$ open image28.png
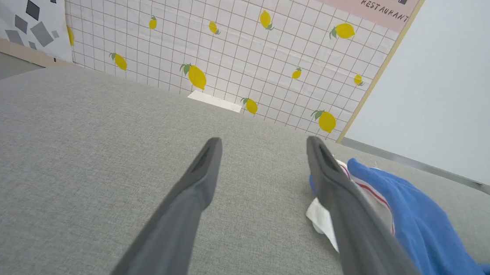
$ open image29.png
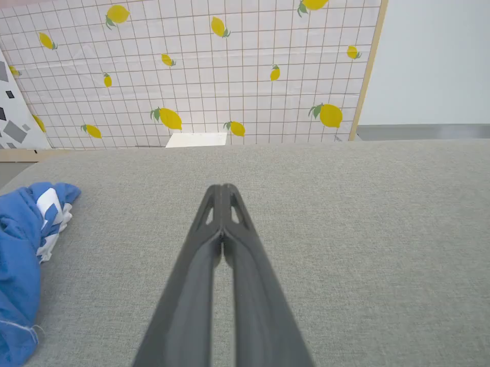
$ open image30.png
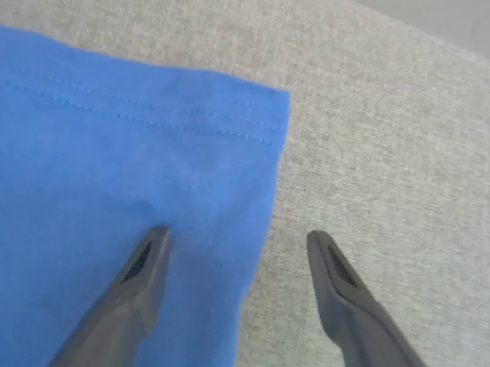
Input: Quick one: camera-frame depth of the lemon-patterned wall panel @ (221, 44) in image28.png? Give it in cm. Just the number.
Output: 81.8
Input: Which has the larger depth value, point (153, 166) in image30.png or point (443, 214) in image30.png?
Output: point (443, 214) in image30.png
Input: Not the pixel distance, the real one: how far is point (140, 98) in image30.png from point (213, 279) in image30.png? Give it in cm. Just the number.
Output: 6.2
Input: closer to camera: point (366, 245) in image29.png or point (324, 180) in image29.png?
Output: point (366, 245) in image29.png
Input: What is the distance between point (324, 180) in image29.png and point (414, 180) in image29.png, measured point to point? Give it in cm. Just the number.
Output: 11.6
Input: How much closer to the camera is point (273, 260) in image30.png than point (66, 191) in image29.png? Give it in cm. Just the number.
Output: 17.3
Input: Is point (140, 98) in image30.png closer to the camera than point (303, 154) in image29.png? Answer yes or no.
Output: Yes
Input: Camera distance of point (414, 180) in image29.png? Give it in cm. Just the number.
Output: 35.4
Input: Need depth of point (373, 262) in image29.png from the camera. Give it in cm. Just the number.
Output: 25.0
